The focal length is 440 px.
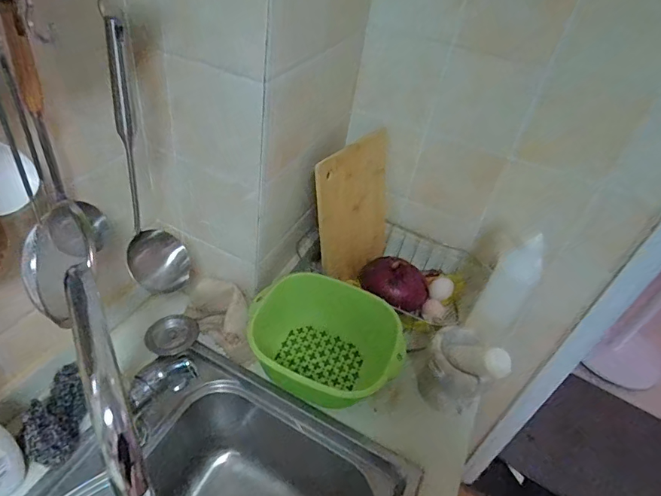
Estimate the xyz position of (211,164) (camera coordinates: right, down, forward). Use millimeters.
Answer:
(-169, -119, 610)

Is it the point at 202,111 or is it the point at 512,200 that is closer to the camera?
the point at 202,111

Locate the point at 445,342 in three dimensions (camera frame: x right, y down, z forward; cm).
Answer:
(16.9, 14.0, 66.5)

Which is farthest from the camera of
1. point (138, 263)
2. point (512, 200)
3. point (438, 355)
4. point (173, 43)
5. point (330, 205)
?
point (512, 200)

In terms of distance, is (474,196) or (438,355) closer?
(438,355)

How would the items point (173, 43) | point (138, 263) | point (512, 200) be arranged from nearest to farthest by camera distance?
1. point (173, 43)
2. point (138, 263)
3. point (512, 200)

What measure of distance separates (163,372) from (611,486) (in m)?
1.613

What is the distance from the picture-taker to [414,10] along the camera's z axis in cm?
69.8

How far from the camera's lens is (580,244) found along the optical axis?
810 millimetres

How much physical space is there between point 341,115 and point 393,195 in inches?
8.39

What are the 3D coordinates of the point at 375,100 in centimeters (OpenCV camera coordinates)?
(8.2, -27.5, 81.1)

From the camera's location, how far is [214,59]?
51.4 cm

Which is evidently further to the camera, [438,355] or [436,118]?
[436,118]

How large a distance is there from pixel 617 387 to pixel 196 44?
75.65 inches

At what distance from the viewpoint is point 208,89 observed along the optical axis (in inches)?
21.25

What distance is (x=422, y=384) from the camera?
2.382 ft

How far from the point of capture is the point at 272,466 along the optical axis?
0.753m

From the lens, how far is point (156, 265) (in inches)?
23.49

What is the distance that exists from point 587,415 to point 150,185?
1.732 meters

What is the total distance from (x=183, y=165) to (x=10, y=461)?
429 mm

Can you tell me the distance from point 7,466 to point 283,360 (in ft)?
1.233

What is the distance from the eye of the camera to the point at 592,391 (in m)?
1.724

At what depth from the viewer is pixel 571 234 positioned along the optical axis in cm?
79.9
